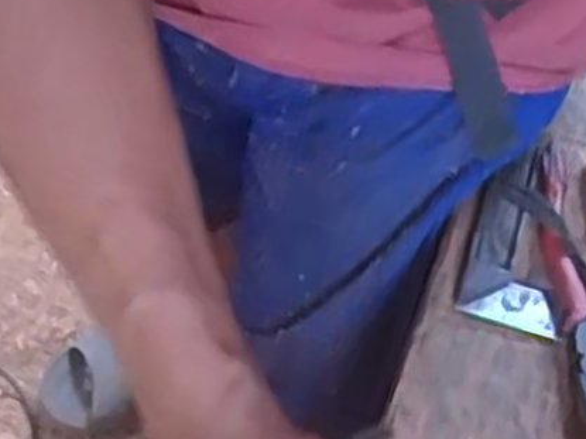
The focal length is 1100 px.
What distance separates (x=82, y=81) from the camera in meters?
0.410

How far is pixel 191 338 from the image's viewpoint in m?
0.392

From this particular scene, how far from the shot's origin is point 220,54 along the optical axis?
0.660 meters

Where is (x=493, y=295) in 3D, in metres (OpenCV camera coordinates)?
(0.109, 0.042, 0.593)

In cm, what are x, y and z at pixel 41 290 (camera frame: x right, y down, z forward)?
(-30.2, 8.6, 132.5)

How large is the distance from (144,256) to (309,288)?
1.032ft

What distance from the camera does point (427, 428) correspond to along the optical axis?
554 mm

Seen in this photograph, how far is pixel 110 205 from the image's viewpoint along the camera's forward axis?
1.311 ft

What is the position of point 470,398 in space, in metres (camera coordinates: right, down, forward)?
(0.093, 0.094, 0.567)

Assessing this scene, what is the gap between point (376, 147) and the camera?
64.5cm

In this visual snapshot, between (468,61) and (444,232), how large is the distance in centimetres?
10.1

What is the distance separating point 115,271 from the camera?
396 mm

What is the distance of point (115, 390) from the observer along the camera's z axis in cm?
120.0

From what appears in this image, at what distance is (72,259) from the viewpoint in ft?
1.333

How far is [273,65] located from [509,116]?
0.137 m
